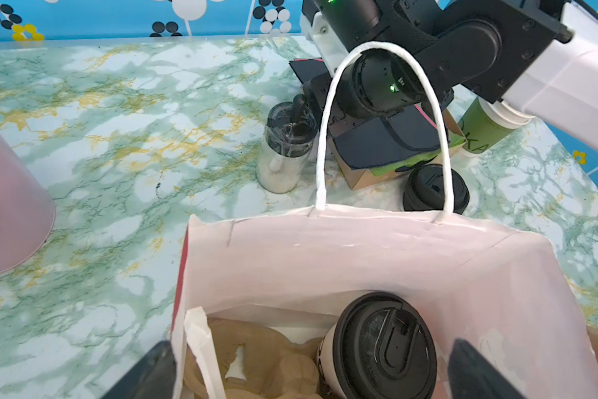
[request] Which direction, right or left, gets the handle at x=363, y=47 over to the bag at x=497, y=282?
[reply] right
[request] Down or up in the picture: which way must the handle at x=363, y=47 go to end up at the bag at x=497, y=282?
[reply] down
